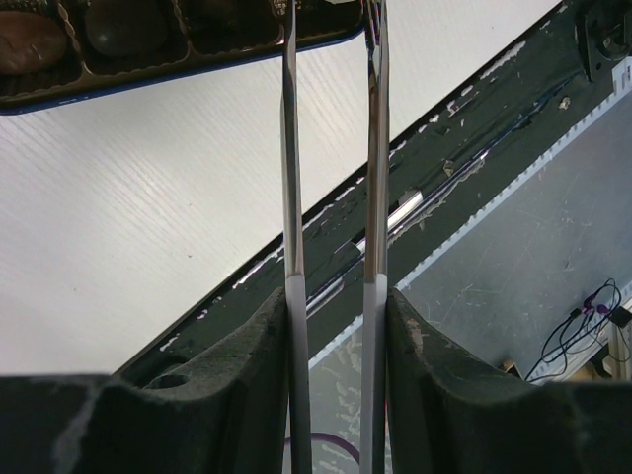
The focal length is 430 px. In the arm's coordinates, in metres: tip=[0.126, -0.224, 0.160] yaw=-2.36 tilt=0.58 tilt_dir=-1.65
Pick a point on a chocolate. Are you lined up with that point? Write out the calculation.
Chocolate: pixel (125, 22)
Where the gripper would land: (230, 160)
Offset right in the picture: about -0.043 m
Offset up in the picture: about 0.081 m
Picture right, in the arm's axes = (cos(yaw), sin(yaw)) = (cos(-2.36), sin(-2.36)) = (-0.710, -0.704)
Picture up, in the arm's axes = (-sin(yaw), cos(yaw)) = (0.704, -0.710)
Move = offset right * picture right + offset up * picture up = -0.043 * (-0.710, -0.704) + 0.081 * (0.704, -0.710) = (0.088, -0.027) m
Goal = tip + move = (0.126, -0.224) + (0.088, -0.027) = (0.214, -0.251) m
Length of the move = sqrt(0.088^2 + (-0.027)^2) = 0.092 m
Lined up (within 0.02 m)? 0.092 >= 0.02, so no
